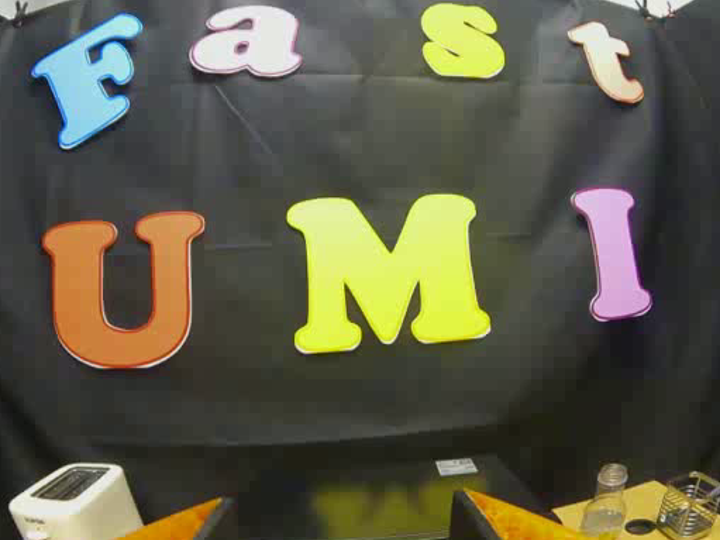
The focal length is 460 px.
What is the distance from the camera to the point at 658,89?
0.818 m

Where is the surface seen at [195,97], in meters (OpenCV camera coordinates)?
(-0.311, -0.383, 0.770)

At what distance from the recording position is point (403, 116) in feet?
2.693

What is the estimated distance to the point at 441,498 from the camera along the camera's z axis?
399mm

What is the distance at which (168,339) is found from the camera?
0.671 m

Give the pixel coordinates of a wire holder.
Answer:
(691, 506)

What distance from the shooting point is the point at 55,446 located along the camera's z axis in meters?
0.600

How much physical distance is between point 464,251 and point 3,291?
827 mm

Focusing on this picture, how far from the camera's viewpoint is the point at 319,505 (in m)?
0.396

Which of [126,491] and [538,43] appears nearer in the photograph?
[126,491]

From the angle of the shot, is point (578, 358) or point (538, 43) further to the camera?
point (538, 43)

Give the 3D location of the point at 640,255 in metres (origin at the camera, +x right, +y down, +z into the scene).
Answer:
(0.555, -0.044, 0.770)

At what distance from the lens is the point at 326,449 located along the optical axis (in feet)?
2.161

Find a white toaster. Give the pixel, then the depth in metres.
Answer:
(73,509), 0.382 metres

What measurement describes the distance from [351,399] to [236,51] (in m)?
0.796

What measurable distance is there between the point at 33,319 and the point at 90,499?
389 millimetres

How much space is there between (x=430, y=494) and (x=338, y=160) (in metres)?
0.633

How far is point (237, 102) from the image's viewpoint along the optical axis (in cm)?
78.4
